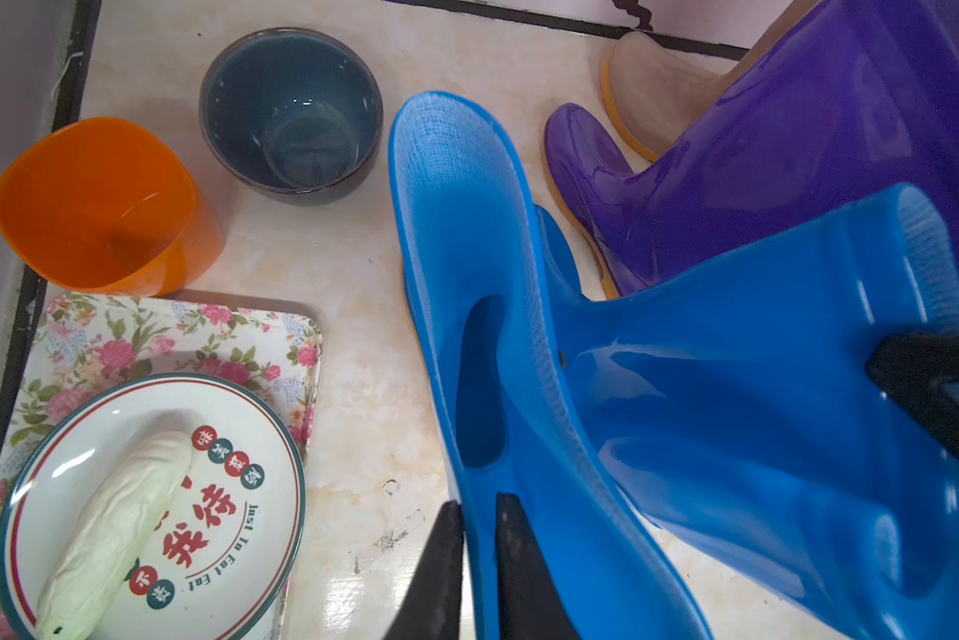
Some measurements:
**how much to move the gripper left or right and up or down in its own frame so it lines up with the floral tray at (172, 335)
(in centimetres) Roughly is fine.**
26 cm left, then 7 cm down

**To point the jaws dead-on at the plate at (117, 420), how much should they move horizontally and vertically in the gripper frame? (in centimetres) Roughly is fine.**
28 cm left, then 11 cm down

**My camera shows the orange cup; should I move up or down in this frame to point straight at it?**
Up

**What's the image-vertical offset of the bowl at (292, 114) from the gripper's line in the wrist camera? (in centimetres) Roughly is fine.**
9 cm up

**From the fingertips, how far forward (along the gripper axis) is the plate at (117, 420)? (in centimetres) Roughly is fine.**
16 cm

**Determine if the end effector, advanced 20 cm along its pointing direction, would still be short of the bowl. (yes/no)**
Yes

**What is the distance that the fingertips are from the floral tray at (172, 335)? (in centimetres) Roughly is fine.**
34 cm

